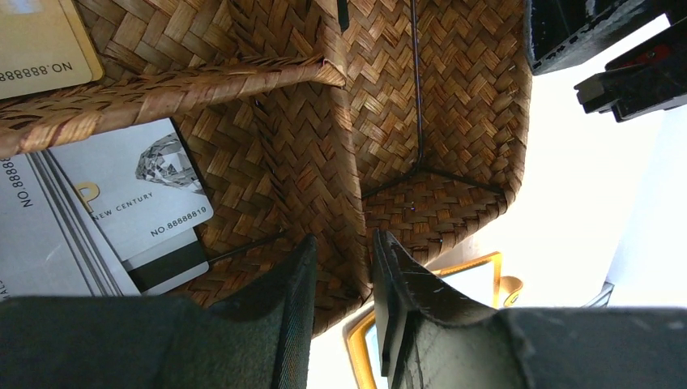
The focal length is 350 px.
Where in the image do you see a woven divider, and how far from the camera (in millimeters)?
(324,186), 142 millimeters

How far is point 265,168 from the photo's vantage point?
0.185 meters

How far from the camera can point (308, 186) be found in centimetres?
15.5

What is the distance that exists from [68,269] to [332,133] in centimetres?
10.7

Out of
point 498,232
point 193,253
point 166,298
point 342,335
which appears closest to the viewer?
point 166,298

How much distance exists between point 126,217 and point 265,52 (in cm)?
8.8

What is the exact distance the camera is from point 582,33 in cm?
10.6

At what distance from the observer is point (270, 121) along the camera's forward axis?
0.163 metres

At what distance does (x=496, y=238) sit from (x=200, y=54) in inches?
12.82

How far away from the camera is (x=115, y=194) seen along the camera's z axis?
0.139 m

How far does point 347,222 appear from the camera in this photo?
0.452 feet

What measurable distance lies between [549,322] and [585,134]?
0.481 metres

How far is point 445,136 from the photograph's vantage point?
22.2 cm

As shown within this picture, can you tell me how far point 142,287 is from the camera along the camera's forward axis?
0.158m

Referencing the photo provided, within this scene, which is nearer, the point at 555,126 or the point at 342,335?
the point at 342,335

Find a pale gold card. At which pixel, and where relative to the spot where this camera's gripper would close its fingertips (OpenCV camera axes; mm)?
(36, 44), offset (-104, -69, -34)

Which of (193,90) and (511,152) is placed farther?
(511,152)

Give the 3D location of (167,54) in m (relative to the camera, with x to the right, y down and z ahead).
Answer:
(-0.075, -0.058, 0.143)

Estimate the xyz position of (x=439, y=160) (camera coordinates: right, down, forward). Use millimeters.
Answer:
(60, -23, 233)
